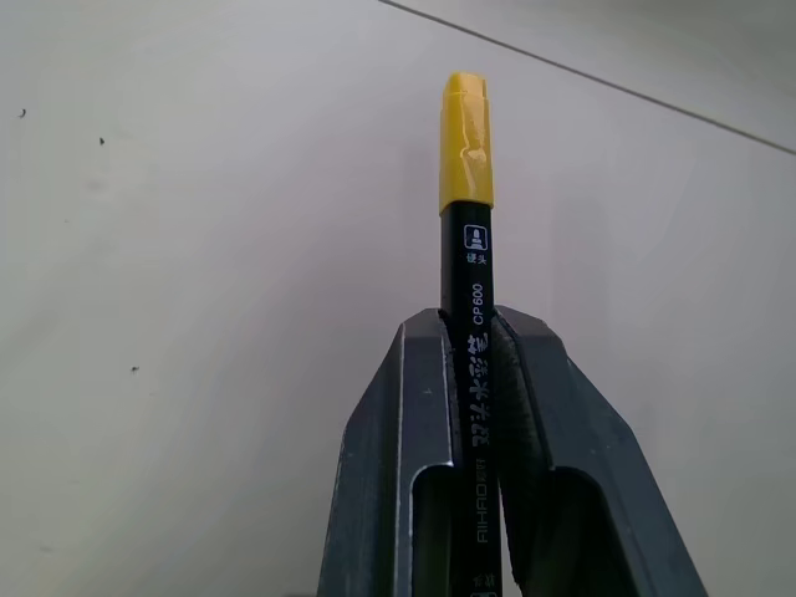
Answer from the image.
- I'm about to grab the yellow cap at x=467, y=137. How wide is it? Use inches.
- about 0.4 inches
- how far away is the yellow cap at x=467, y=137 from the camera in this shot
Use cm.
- about 10.2 centimeters
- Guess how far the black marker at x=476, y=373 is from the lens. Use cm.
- about 8.5 centimeters
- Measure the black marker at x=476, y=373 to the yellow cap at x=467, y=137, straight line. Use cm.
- about 4.9 centimeters
